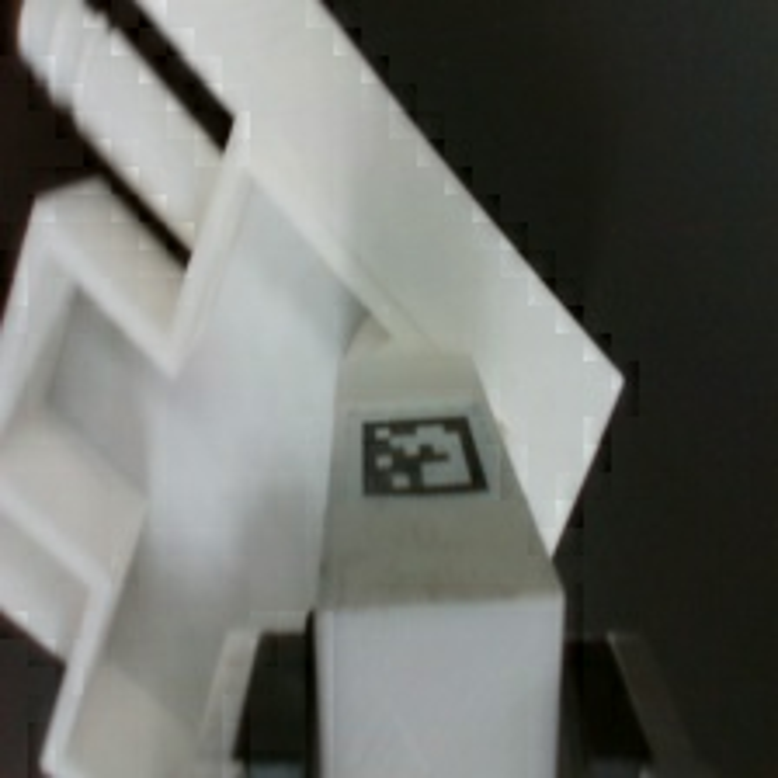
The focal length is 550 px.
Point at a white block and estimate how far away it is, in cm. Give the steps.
Location: (439, 623)
Edges: (324, 564), (550, 564)
Size in pixels = 550 − 324 = 226 px
Actual size ≈ 2.9 cm
Distance = focal length × actual size / size in pixels = 550 × 2.9 / 226 = 7.1 cm
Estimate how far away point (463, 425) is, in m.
0.093
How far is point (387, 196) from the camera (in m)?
0.124
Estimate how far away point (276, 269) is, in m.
0.153
